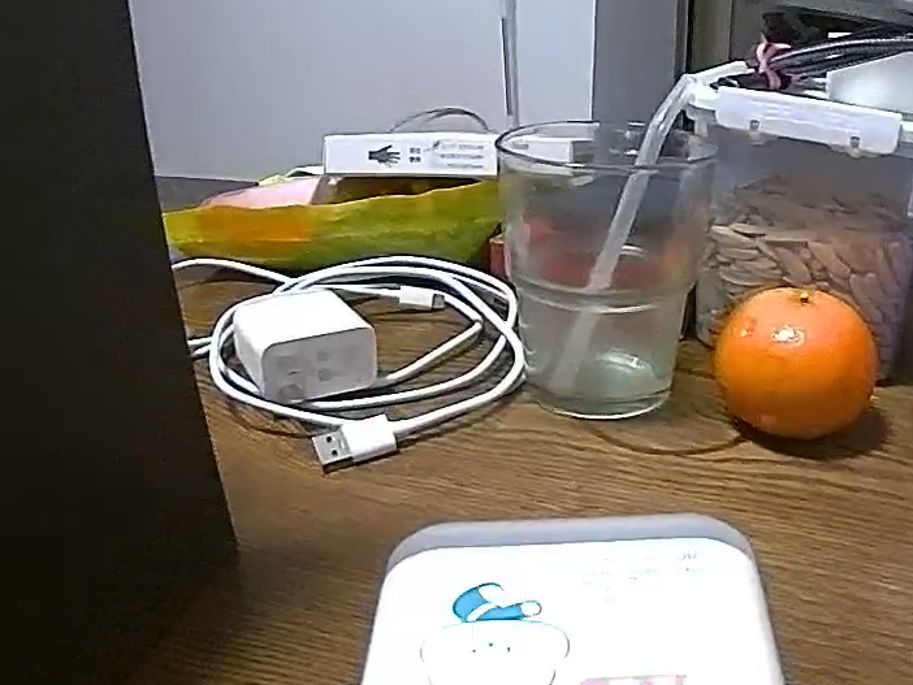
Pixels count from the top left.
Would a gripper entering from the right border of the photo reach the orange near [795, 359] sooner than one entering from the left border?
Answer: yes
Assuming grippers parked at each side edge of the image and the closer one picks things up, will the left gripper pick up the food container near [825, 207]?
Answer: no
